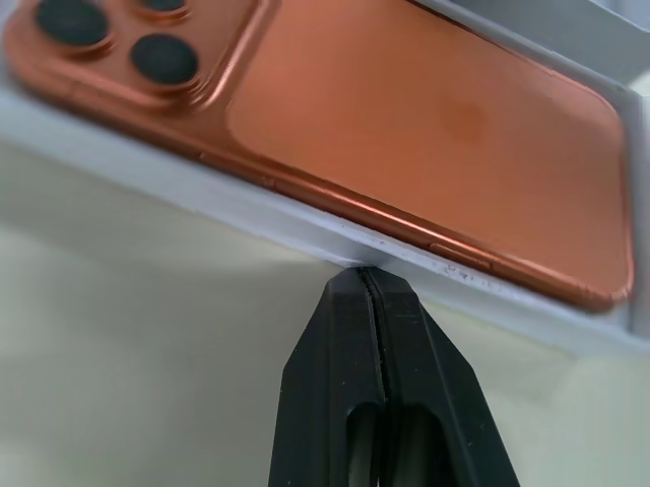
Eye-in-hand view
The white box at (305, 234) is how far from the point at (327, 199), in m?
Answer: 0.010m
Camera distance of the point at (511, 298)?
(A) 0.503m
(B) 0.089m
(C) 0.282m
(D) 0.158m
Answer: B
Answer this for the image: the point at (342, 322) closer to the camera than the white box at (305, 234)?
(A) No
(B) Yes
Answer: B
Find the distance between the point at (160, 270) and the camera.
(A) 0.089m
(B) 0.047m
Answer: A
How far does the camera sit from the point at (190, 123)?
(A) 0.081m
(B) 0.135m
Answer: A
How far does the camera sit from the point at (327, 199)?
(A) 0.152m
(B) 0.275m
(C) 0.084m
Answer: C
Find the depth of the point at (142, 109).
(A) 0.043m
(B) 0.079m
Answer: B
